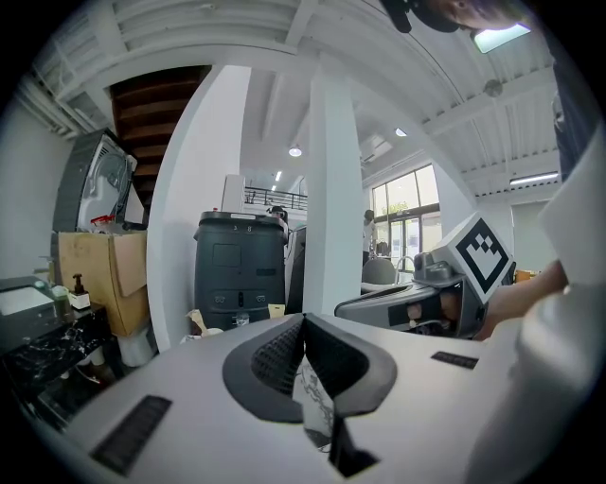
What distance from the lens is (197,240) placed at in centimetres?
73.9

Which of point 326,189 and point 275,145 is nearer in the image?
point 326,189

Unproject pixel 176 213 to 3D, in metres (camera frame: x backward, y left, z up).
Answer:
(-0.666, 0.730, 0.173)

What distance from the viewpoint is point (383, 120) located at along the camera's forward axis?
365.1 cm

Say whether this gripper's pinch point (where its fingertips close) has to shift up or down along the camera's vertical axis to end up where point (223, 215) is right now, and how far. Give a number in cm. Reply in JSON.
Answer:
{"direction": "up", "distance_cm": 19.8}

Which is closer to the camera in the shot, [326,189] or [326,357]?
[326,357]

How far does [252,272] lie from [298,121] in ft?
18.772

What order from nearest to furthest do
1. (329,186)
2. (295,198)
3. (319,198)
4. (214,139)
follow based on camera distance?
(329,186)
(319,198)
(214,139)
(295,198)

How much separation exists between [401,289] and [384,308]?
53 mm

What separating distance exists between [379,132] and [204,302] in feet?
21.881

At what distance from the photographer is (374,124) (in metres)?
3.915

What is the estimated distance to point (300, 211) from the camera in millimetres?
6572

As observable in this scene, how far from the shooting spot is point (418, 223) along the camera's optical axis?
4759mm

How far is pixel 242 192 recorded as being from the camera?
201.5 centimetres

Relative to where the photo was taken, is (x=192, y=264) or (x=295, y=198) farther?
(x=295, y=198)

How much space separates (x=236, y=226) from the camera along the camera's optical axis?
75.5 centimetres

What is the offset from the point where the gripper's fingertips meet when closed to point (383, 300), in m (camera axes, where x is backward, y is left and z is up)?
(-0.013, -0.071, -0.003)

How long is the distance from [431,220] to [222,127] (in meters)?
6.418

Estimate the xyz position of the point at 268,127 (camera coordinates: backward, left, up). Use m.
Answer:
(-4.339, 1.242, 4.267)

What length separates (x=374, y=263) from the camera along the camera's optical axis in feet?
4.524

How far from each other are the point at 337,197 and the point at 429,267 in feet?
1.780

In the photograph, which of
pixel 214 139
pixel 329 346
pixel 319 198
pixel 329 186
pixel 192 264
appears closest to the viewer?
pixel 329 346

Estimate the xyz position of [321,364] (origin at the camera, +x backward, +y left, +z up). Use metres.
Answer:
(-0.081, -0.013, -0.085)

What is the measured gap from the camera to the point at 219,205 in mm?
1696

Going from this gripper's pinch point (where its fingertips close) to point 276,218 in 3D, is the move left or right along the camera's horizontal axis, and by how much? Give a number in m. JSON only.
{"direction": "left", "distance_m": 0.154}

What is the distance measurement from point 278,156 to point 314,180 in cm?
588.8

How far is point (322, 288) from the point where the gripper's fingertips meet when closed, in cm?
49.8
